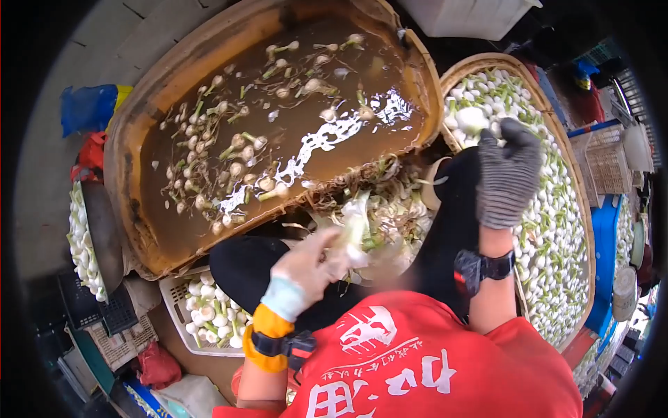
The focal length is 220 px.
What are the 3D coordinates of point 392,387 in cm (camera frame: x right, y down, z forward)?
(5.5, 17.3, 16.9)

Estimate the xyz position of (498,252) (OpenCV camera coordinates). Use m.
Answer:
(0.193, 0.037, 0.208)

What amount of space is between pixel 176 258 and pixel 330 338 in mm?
698

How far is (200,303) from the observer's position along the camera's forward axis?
607mm

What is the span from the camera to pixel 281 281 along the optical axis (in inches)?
10.86

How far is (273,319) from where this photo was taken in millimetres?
254

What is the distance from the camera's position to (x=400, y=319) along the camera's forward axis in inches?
11.06

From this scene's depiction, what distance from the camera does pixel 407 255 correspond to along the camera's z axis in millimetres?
579

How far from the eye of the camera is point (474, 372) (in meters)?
0.154

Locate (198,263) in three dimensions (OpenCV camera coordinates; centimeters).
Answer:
(-45.7, 13.4, 57.8)

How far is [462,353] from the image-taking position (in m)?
0.188

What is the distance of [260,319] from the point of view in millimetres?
259

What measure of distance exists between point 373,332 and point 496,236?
8.24 inches

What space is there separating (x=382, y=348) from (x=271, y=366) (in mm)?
162

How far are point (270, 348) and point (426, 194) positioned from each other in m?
0.584

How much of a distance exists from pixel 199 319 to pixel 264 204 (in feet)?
1.659

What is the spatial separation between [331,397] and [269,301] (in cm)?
15.3

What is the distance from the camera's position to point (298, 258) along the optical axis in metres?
0.294
